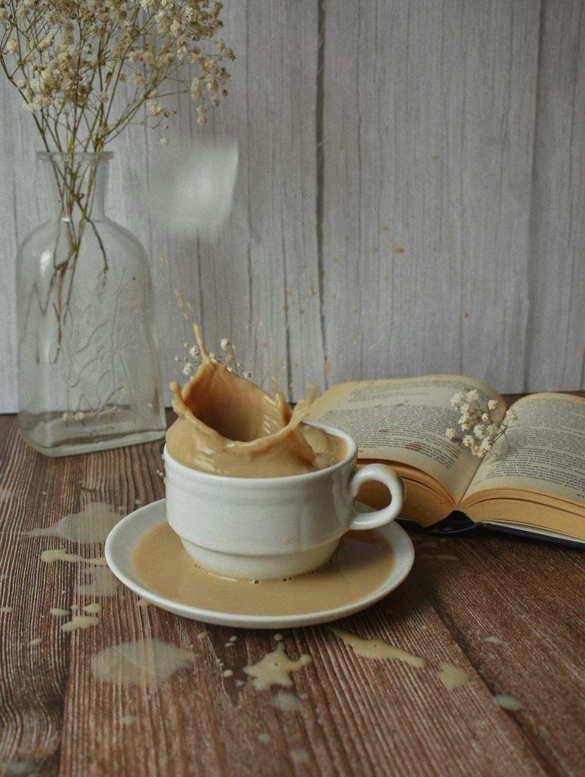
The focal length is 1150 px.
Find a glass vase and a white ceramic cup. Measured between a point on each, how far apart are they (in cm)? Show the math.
Glass vase: pixel (86, 322), depth: about 74.0 cm
White ceramic cup: pixel (273, 515), depth: about 52.1 cm
Offset in the image plane: about 15.9 cm
Depth offset = 74.0 - 52.1 = 21.9 cm
Straight-line distance = sqrt(offset in the image plane^2 + depth offset^2) = sqrt(15.9^2 + 21.9^2) = 27.1 cm
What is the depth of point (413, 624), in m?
0.534
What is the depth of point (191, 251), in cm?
82.9
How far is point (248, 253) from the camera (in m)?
0.837
